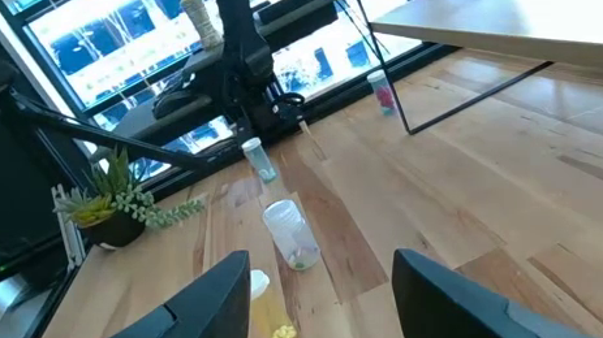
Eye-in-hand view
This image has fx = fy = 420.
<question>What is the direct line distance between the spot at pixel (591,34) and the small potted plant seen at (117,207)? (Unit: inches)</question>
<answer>22.9 in</answer>
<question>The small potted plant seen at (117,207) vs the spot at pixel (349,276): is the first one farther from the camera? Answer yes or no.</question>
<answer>yes</answer>
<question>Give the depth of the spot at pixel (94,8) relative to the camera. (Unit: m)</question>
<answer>2.602 m</answer>
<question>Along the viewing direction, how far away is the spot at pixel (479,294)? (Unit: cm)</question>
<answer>7.8 cm</answer>
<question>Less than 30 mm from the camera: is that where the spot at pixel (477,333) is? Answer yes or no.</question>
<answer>no</answer>
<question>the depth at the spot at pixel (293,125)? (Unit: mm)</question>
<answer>726 mm</answer>
